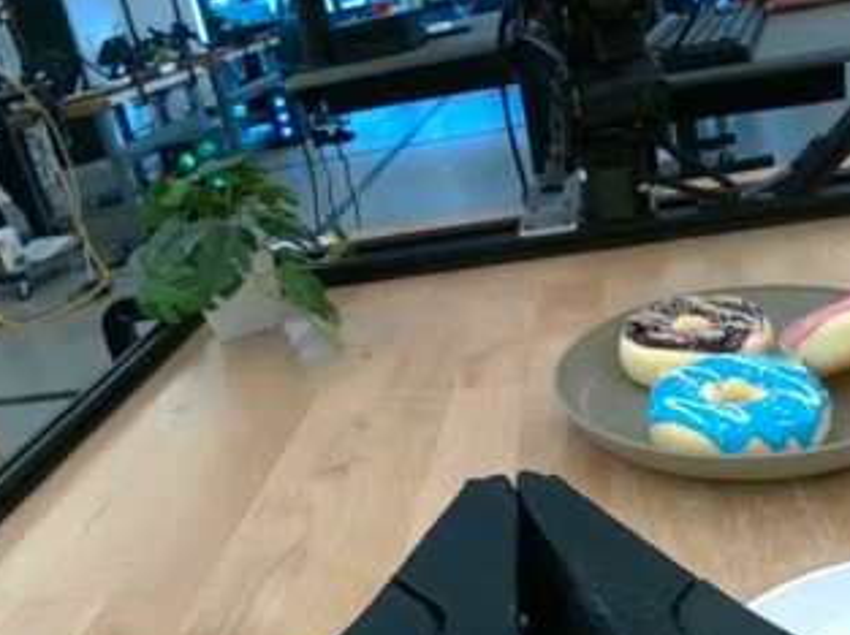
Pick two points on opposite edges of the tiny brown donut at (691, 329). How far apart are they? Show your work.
Actual size ≈ 8.4 cm
Opposite edges: (621, 352), (765, 312)
Apparent size = √((765 − 621)² + (352 − 312)²) = 149 px
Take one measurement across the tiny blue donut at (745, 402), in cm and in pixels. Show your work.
Actual size ≈ 8.2 cm
Opposite edges: (647, 405), (829, 405)
Apparent size = 829 − 647 = 182 px
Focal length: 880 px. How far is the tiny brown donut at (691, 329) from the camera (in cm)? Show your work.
Distance = focal length × actual size ÷ apparent size = 880 × 8.4 ÷ 149 = 49.6 cm
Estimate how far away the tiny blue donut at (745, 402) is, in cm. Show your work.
Distance = focal length × actual size ÷ apparent size = 880 × 8.2 ÷ 182 = 39.6 cm
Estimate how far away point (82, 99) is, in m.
4.36
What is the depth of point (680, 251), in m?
0.72
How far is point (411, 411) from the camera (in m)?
0.55
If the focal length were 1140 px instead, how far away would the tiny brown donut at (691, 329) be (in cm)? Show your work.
Distance = focal length × actual size ÷ apparent size = 1140 × 8.4 ÷ 149 = 64.3 cm
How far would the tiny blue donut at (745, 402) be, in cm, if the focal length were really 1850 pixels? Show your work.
Distance = focal length × actual size ÷ apparent size = 1850 × 8.2 ÷ 182 = 83.4 cm
